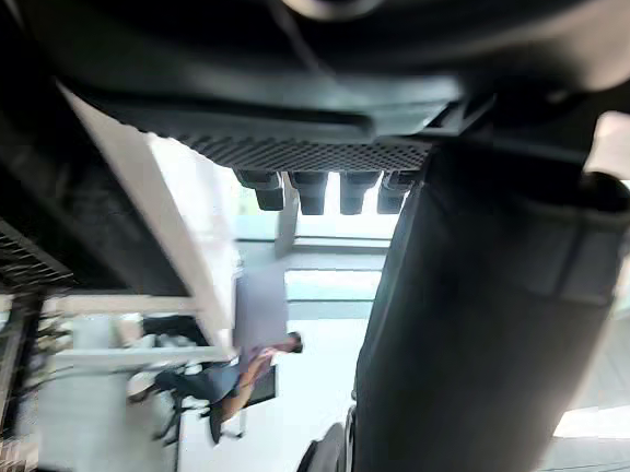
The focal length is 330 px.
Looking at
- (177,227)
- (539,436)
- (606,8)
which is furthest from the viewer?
(177,227)

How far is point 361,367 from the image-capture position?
0.080 meters

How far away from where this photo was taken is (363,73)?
45 mm

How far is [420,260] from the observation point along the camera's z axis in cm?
5.9

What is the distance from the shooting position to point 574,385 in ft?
0.168

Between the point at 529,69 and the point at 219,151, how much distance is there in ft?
0.186

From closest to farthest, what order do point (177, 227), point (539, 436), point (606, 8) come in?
point (606, 8) → point (539, 436) → point (177, 227)

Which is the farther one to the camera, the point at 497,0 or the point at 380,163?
the point at 380,163

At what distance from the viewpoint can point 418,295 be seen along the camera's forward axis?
60mm

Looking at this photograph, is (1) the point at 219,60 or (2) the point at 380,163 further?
(2) the point at 380,163

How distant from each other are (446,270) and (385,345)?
0.023m

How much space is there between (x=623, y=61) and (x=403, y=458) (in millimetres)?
77

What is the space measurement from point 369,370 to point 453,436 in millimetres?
21

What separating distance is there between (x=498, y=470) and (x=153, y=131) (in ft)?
0.295

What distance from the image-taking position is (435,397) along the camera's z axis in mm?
59

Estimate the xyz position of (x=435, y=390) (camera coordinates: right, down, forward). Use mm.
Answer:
(23, 29, 59)

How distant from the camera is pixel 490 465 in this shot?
0.193 feet

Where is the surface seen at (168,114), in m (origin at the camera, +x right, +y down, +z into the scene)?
(-0.023, -0.020, 0.055)

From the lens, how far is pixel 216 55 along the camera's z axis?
0.147 feet

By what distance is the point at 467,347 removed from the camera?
2.15 inches

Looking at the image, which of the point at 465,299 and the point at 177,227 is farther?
the point at 177,227

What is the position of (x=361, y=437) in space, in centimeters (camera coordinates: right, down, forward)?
(1.1, 4.9, 7.8)
